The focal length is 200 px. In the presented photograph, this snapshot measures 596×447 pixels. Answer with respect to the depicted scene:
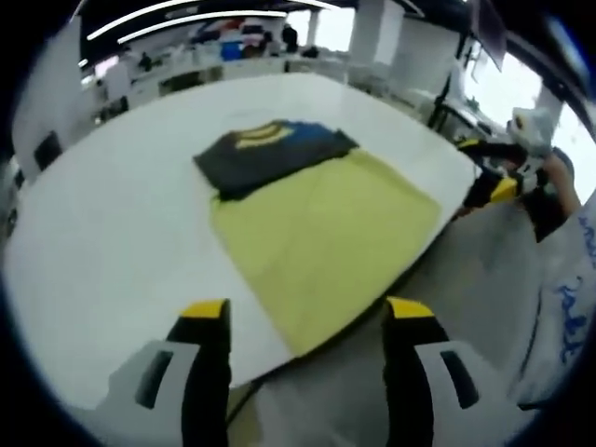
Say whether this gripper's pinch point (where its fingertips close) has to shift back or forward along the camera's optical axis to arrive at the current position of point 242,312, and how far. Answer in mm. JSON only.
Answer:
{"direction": "forward", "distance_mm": 65}

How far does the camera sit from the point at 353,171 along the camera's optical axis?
0.365 meters

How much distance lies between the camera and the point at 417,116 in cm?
191.2

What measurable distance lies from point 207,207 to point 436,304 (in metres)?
0.369

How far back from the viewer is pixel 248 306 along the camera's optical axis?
194 millimetres

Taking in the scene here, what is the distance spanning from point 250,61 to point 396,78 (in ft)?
11.673

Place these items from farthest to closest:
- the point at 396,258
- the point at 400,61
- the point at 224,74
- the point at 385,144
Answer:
1. the point at 400,61
2. the point at 224,74
3. the point at 385,144
4. the point at 396,258

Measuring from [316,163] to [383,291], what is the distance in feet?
0.836

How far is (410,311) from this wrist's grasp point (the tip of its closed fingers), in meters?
0.070

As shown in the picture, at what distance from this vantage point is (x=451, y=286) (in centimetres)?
23.7

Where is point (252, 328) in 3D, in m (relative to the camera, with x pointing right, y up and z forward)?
(-0.054, -0.115, 0.180)

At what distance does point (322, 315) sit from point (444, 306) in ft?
0.616

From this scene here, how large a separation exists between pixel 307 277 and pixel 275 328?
0.228 feet

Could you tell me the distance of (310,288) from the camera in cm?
21.4

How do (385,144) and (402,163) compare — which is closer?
(402,163)

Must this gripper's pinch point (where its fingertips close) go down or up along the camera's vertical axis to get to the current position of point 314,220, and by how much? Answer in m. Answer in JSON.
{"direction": "up", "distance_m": 0.048}

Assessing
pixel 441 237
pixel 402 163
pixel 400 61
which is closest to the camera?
pixel 441 237

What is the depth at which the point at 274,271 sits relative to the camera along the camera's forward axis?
22.3cm

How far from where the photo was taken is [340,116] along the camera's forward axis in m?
0.560

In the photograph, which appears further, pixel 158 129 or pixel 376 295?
pixel 158 129

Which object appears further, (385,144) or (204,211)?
(385,144)

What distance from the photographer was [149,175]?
0.308m

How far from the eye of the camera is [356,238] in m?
0.265

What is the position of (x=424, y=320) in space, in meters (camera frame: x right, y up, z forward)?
(0.061, -0.052, 0.077)

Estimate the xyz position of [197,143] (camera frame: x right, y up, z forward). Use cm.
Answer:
(-24.6, 17.2, 38.7)

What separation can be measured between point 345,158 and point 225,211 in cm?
26.0

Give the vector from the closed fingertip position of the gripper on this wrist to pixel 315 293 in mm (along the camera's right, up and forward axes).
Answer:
(15, -34, 87)
